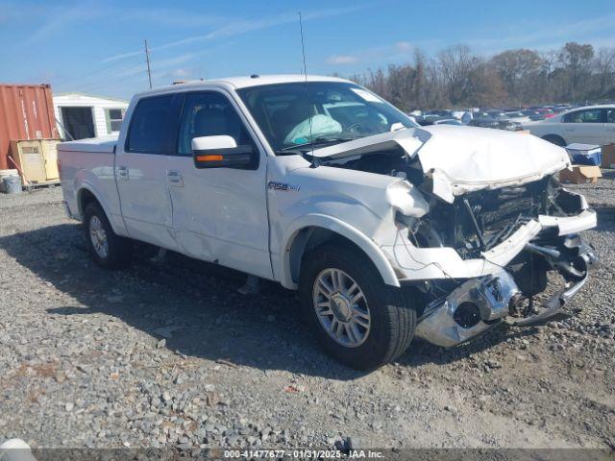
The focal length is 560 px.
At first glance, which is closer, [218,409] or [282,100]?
[218,409]

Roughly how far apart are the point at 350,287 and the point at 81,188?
435cm

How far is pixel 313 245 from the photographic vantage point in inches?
159

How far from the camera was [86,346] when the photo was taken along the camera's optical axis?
4371 millimetres

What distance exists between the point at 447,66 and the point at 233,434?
58.1 m

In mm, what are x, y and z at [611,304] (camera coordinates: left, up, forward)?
(-2516, -616, 4613)

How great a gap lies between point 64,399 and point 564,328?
365cm

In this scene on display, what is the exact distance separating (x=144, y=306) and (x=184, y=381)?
1.74 meters

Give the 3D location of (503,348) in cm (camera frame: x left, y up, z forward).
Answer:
(-143, -86, 407)

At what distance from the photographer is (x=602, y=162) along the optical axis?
1319cm

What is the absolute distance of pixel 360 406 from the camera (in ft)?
11.2

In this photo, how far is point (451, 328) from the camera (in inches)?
138

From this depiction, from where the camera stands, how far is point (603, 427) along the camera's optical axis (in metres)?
3.11

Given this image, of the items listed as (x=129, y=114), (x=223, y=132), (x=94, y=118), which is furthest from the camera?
(x=94, y=118)

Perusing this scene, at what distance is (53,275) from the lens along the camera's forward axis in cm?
665

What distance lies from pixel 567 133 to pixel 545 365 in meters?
12.0

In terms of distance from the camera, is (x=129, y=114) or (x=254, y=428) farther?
(x=129, y=114)

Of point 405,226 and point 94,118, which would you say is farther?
point 94,118

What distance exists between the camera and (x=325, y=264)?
3.77 meters

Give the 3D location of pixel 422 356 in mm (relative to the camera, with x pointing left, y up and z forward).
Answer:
(-827, -910, 4016)

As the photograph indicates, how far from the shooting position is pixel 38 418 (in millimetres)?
3438

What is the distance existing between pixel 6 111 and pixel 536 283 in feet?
52.7

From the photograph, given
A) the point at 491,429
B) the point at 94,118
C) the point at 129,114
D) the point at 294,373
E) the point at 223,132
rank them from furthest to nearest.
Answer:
the point at 94,118 > the point at 129,114 > the point at 223,132 > the point at 294,373 > the point at 491,429
